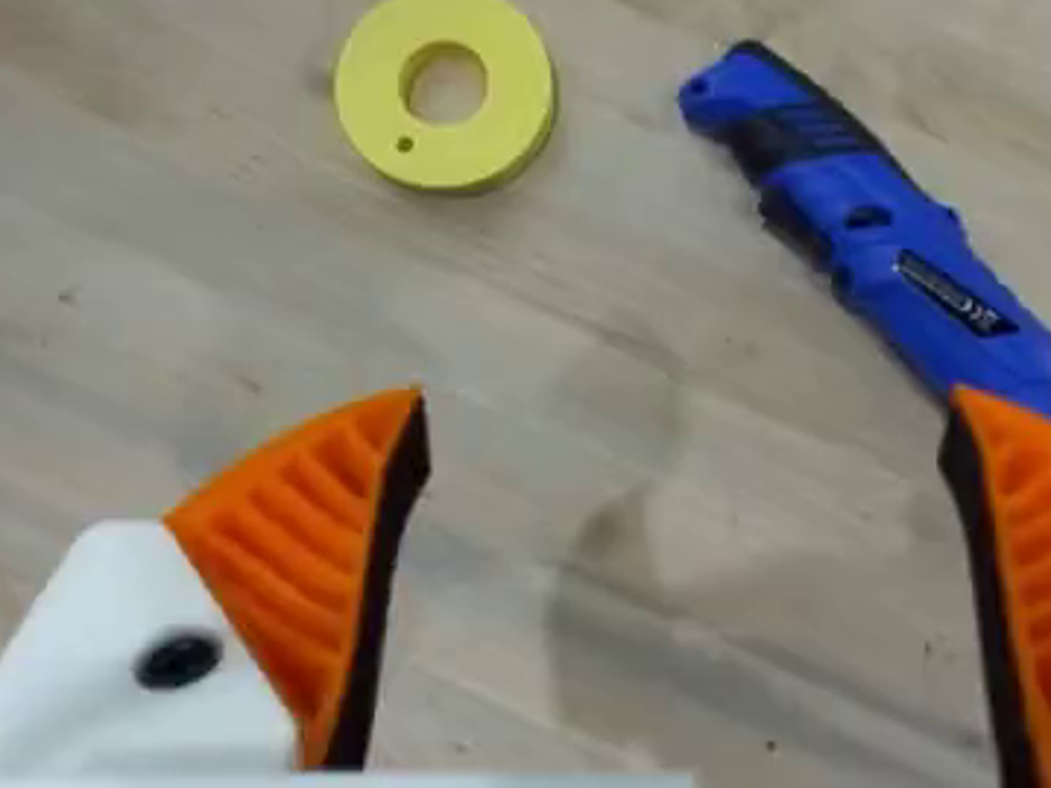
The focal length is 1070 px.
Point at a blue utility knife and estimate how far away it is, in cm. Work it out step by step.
Location: (882, 247)
Endpoints: (840, 303), (944, 204)
Size in the image = sqrt((944 - 840)^2 + (303 - 204)^2) = 144 px
Physical size ≈ 5.5 cm
Depth = focal length * physical size / size in the image = 1070 * 5.5 / 144 = 40.9 cm
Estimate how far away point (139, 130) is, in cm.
45.1
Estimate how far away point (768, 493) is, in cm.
43.0
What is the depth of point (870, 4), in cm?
46.4
